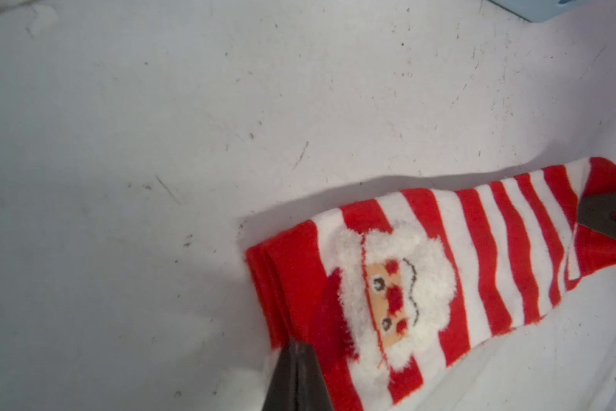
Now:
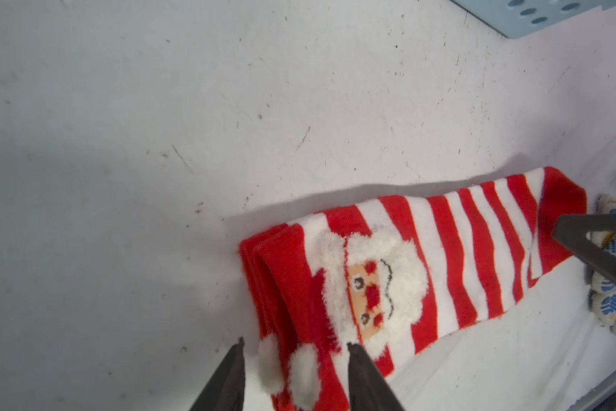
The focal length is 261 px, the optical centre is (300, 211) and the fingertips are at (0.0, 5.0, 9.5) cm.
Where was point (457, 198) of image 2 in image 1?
[489, 191]
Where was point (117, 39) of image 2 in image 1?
[90, 66]
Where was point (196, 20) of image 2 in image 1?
[176, 37]
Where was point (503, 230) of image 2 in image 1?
[540, 227]
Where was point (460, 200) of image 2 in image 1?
[492, 194]
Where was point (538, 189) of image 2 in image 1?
[579, 182]
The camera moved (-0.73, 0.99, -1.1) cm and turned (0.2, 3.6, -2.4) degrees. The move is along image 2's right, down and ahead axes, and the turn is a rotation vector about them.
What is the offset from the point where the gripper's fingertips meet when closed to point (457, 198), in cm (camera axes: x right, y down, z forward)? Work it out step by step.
Match in image 1: (489, 191)
Lens distortion: small
With the camera's turn undone = (489, 191) rotated by (-0.2, -3.6, 2.4) degrees = (466, 200)
Parallax in x = 466 - 457 = 9 px, too small to triangulate
Depth ≈ 16.1 cm
Right of the camera = (x - centre x) · depth / focal length = (457 - 300) · 16.1 / 261 = 9.7 cm
Down from the camera = (y - centre y) · depth / focal length = (198 - 211) · 16.1 / 261 = -0.8 cm
From the fingertips = (right, down, depth) - fingertips = (9.7, -0.8, 16.1) - (0.0, 5.0, 9.5) = (9.7, -5.8, 6.6) cm
Would the fingertips close on that exact spot? no
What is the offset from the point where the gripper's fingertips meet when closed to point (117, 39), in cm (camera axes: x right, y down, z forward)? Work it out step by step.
Match in image 1: (90, 66)
Lens distortion: small
With the camera's turn undone = (90, 66) rotated by (-0.2, -3.6, 2.4) degrees = (69, 50)
Parallax in x = 69 - 117 = -48 px
Pixels from centre = 69 - 300 = -231 px
Depth = (focal length · move right - pixels from centre · move ahead) / parallax = (261 · (-0.73) - (-231) · (-1.1)) / (-48) = (-190.53 - 254.1) / (-48) = -444.63 / (-48) = 9.3 cm
Right of the camera ≈ -6.5 cm
Down from the camera ≈ -5.7 cm
From the fingertips = (right, down, depth) - fingertips = (-6.5, -5.7, 9.3) - (0.0, 5.0, 9.5) = (-6.5, -10.7, -0.2) cm
Would the fingertips close on that exact spot? no
